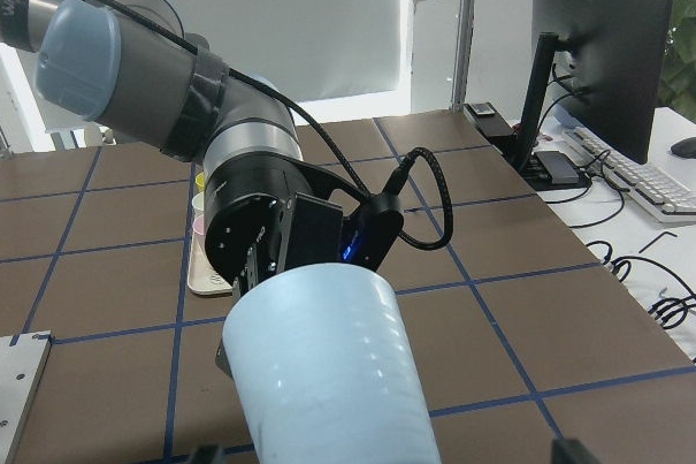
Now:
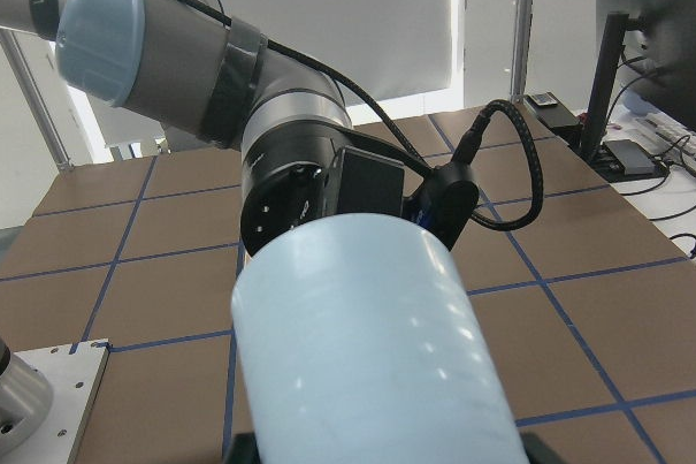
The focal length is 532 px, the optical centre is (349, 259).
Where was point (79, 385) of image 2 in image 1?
[21, 376]
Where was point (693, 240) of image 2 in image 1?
[606, 247]
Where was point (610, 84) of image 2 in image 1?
[540, 100]
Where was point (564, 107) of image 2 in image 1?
[500, 117]
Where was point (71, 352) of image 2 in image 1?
[12, 344]
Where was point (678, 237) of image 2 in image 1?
[593, 244]
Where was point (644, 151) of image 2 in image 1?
[571, 162]
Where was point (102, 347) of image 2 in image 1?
[44, 339]
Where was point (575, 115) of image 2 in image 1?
[510, 126]
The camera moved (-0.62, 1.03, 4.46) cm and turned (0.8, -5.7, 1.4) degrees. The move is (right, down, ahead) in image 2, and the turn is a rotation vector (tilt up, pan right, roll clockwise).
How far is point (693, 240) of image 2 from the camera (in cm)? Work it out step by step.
In image 1: (606, 247)
Lens distortion: small
With the camera's turn undone = (606, 247) rotated by (-0.8, 5.7, -1.4) degrees = (674, 247)
Disparity in x = 674 − 693 = -19 px
Pixels from centre = 674 − 349 = 325 px
Depth = (focal length × move right − pixels from centre × move ahead) / disparity = (532 × (-0.62) − 325 × 4.46) / (-19) = (-329.84 − 1449.5) / (-19) = -1779.34 / (-19) = 93.6 cm
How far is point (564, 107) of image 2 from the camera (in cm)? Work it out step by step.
In image 1: (500, 117)
Lens distortion: small
With the camera's turn undone = (500, 117) rotated by (-0.8, 5.7, -1.4) degrees = (555, 116)
Disparity in x = 555 − 564 = -9 px, too small to triangulate
Estimated depth ≈ 133.7 cm
